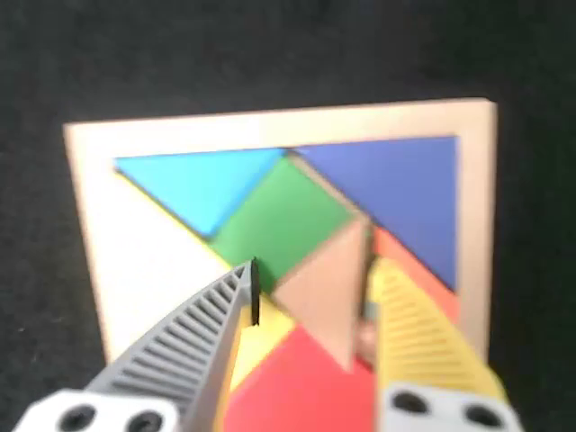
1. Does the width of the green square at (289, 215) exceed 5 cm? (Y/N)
N
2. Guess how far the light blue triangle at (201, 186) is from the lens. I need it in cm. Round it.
Estimated at 12 cm.
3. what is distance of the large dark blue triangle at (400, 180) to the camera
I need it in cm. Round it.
About 12 cm from the camera.
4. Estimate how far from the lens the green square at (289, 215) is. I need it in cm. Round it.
Roughly 13 cm.
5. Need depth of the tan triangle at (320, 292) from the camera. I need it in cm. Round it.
Its depth is about 13 cm.
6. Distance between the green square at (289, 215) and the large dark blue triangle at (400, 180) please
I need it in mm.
35 mm
